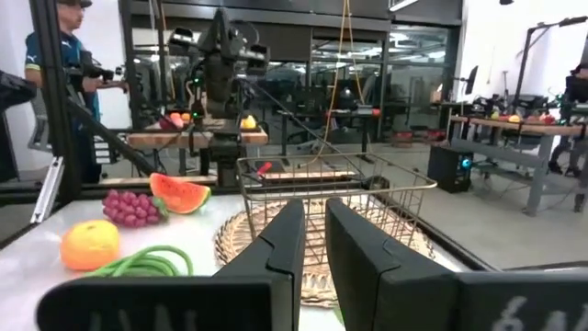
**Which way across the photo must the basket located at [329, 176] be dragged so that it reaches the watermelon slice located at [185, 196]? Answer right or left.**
Left

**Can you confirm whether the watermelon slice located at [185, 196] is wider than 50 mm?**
Yes

